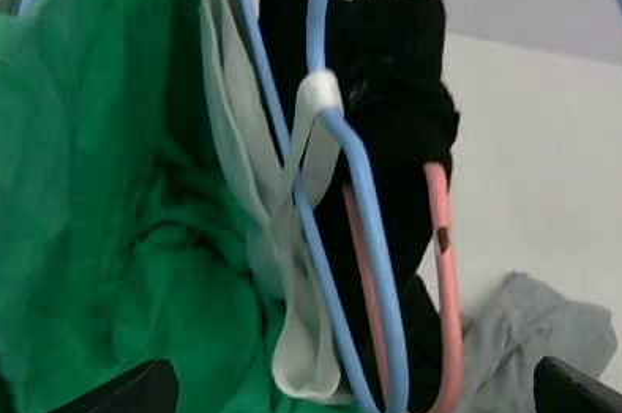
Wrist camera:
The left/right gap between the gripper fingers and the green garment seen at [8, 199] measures 9.1 centimeters to the left.
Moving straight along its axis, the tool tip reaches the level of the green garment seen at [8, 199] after 4.2 centimeters.
